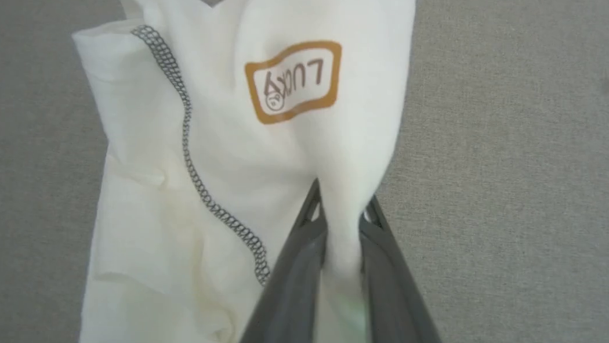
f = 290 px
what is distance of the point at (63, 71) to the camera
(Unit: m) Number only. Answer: 0.210
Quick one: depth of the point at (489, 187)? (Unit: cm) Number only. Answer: 17.7
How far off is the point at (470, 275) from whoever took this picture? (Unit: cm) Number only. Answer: 16.6
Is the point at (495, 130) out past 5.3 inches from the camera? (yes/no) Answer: yes
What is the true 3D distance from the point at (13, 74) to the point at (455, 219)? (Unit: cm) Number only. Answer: 32.5
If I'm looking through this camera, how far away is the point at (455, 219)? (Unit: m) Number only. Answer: 0.173
